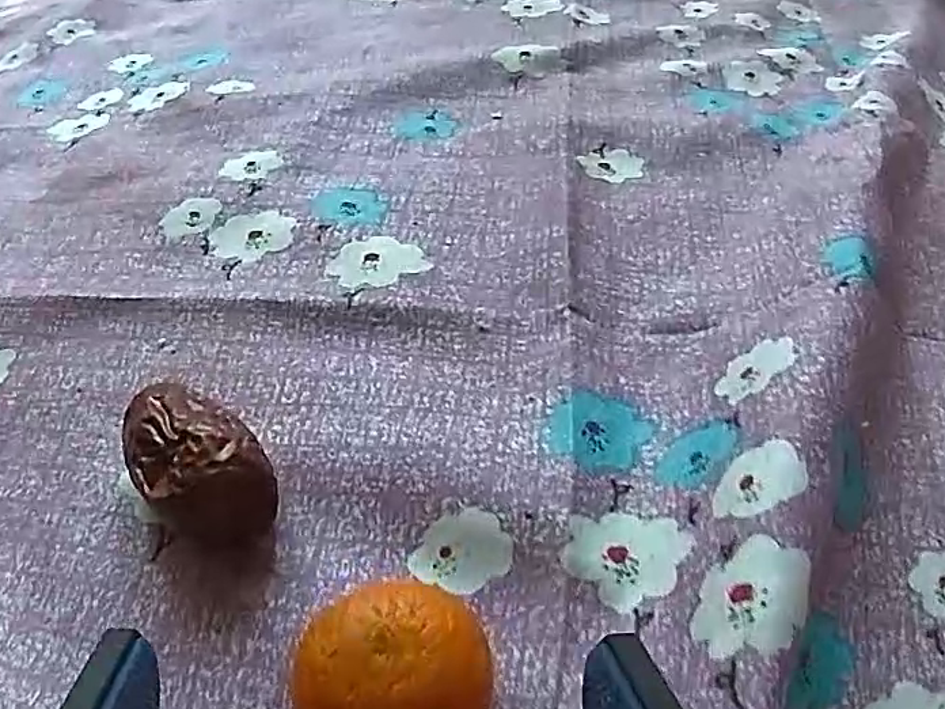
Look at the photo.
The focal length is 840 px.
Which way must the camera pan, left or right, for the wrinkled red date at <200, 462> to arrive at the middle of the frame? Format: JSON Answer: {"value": "left"}
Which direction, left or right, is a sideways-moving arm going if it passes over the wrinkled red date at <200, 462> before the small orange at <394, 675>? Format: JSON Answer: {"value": "right"}
